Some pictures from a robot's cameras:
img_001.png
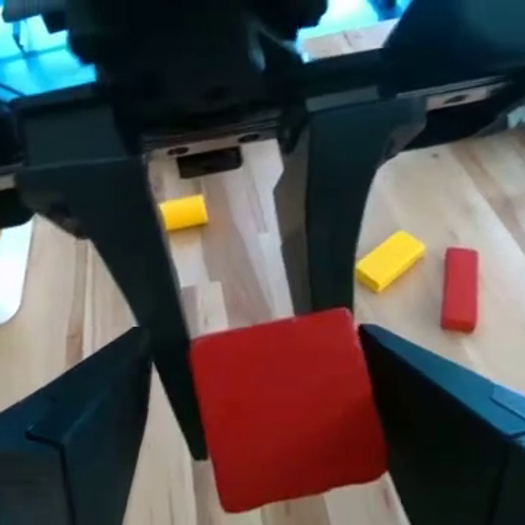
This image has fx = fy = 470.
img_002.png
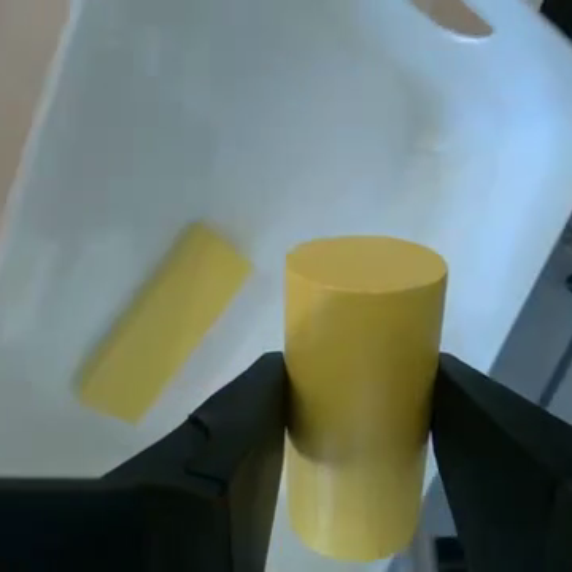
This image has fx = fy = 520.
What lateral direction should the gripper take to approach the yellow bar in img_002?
left
